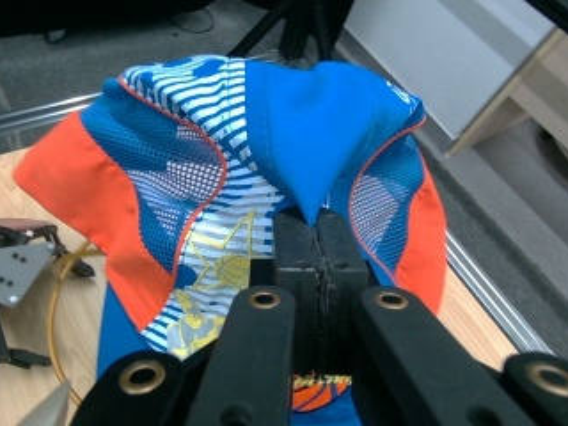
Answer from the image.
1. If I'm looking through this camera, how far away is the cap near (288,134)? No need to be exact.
117 mm
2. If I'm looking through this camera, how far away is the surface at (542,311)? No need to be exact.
1330 mm
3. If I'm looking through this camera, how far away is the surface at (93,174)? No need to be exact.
148 mm
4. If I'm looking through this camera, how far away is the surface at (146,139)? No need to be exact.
131 mm
